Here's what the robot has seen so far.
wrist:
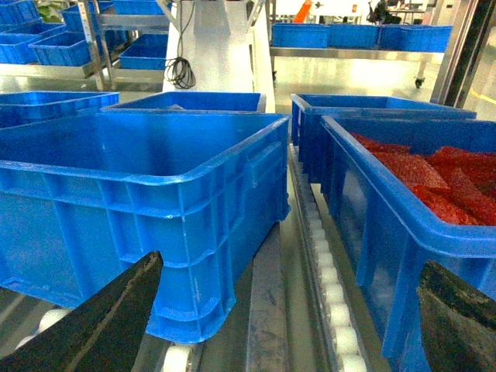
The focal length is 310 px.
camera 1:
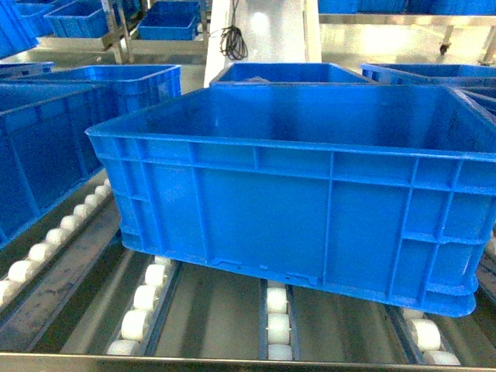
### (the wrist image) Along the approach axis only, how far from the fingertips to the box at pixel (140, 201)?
~12.4 centimetres

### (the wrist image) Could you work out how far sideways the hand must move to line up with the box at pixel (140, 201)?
left 9.7 centimetres

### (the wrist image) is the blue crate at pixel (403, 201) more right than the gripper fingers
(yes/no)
yes

